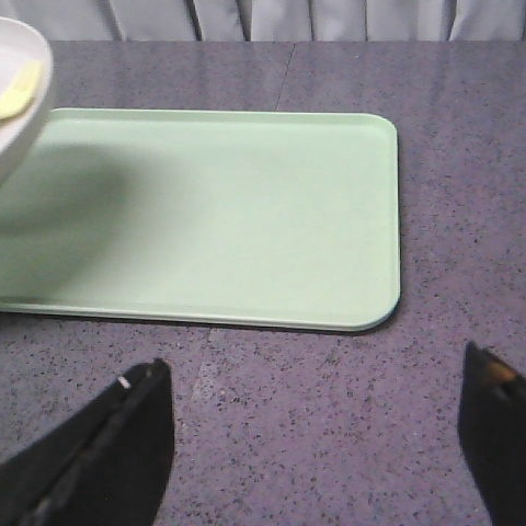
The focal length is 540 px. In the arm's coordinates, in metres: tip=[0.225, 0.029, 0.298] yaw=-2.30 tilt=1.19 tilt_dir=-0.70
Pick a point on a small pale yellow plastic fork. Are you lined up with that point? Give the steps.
Small pale yellow plastic fork: pixel (12, 103)
Where the gripper would land, going straight down: below the image
Error right in the image ≈ -0.198 m
Error up in the image ≈ 0.265 m
Image right, in the arm's axes = (cos(yaw), sin(yaw)) = (cos(-2.30), sin(-2.30)) = (-0.666, -0.746)
Image up, in the arm's axes = (-sin(yaw), cos(yaw)) = (0.746, -0.666)
Move = error right × image right + error up × image up = -0.198 × (-0.666, -0.746) + 0.265 × (0.746, -0.666) = (0.330, -0.029) m
Target = tip + move = (0.225, 0.029) + (0.330, -0.029) = (0.555, 0.000) m
Length of the move = √(0.330² + (-0.029)²) = 0.331 m
Lined up (within 0.02 m)? 0.331 ≥ 0.02, so no
